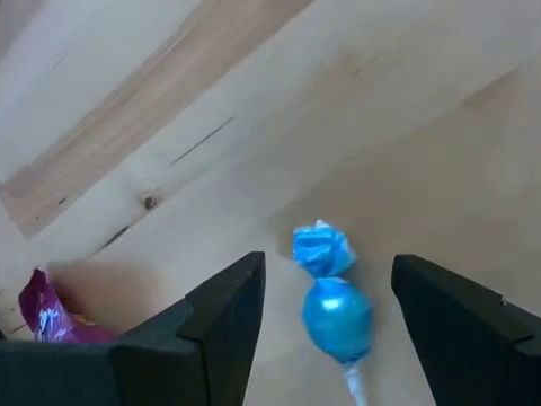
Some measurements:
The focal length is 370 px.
The depth of the light blue lollipop near column 329, row 307 is 10 centimeters.
The depth of the purple candy near column 49, row 316 is 15 centimeters.
The depth of the spot at column 355, row 95 is 10 centimeters.
The depth of the spot at column 129, row 271 is 14 centimeters.
The depth of the spot at column 455, row 309 is 7 centimeters.
